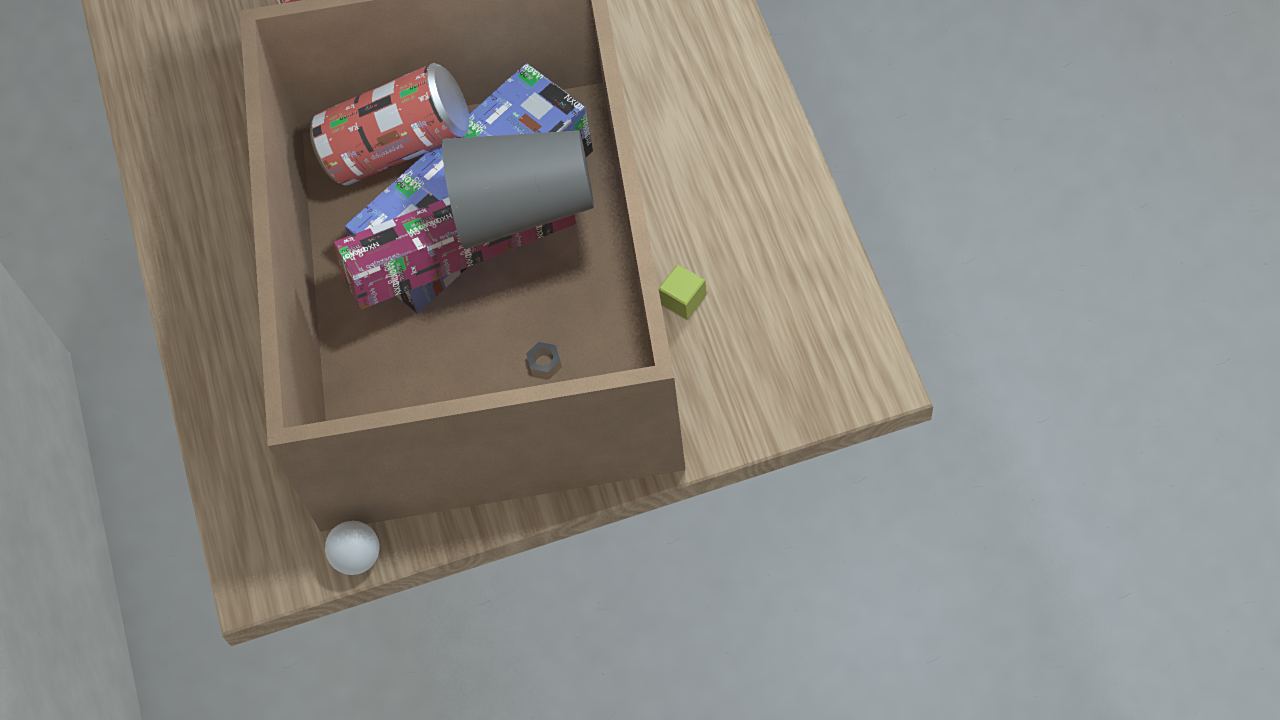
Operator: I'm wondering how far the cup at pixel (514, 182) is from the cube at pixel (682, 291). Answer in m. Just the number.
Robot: 0.20
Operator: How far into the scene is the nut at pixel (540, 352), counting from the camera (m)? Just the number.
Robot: 1.55
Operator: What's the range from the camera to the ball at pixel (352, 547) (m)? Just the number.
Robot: 1.45
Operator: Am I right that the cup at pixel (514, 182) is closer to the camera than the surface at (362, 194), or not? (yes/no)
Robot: yes
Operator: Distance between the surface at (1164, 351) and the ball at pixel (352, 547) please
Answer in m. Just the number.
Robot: 1.45
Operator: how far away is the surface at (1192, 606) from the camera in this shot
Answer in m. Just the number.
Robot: 2.37
